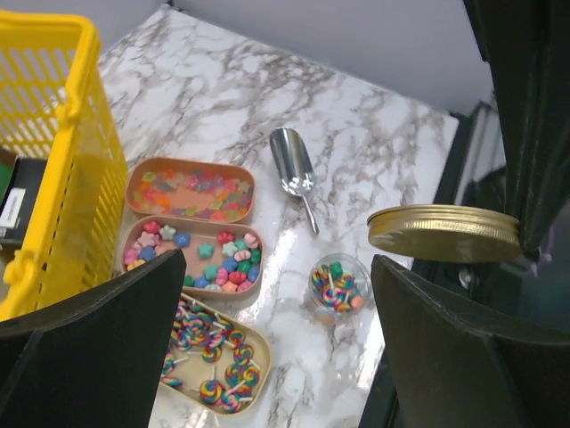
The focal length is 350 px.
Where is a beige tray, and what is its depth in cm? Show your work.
Location: (202, 232)
Edge pixels: (188, 294), (197, 220)
Size in pixels = √((197 - 188)² + (294 - 220)²) = 75 px
Real size ≈ 10.7 cm
Distance from the camera = focal length · real size / size in pixels = 350 · 10.7 / 75 = 49.9 cm
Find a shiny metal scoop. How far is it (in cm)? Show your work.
Location: (291, 160)
Edge pixels: (281, 127), (316, 233)
Size in pixels = √((316 - 281)² + (233 - 127)²) = 112 px
Real size ≈ 17.9 cm
Distance from the camera = focal length · real size / size in pixels = 350 · 17.9 / 112 = 55.9 cm
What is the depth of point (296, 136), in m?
0.567
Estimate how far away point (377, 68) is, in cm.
73.7
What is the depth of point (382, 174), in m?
0.614
